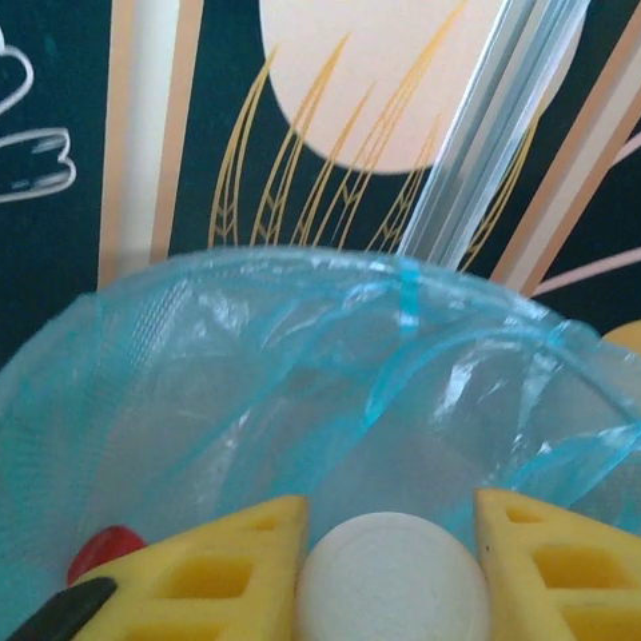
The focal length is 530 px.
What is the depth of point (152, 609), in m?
0.058
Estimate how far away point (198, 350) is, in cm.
21.5
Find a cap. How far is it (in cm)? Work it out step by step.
Location: (391, 581)
Endpoints: (301, 576), (482, 576)
Apparent span = 482 − 301 = 181 px
Actual span ≈ 2.6 cm
Depth = focal length × actual span ÷ apparent span = 530 × 2.6 ÷ 181 = 7.6 cm
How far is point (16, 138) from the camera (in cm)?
26.0
